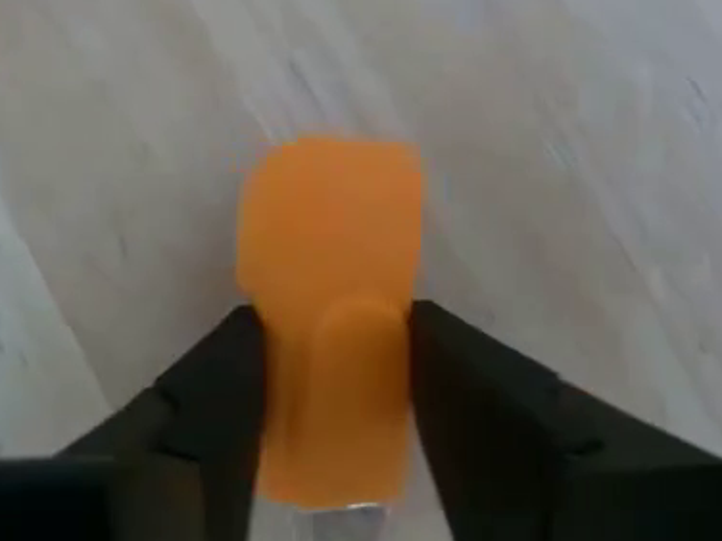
The small orange spatula — how long is it? Round it. Answer in a sentence.
The span of the small orange spatula along its longest direction is 2 in.
Say the depth of the small orange spatula. Round it. Answer in a sentence.
The z-distance from the camera to the small orange spatula is 4 in.
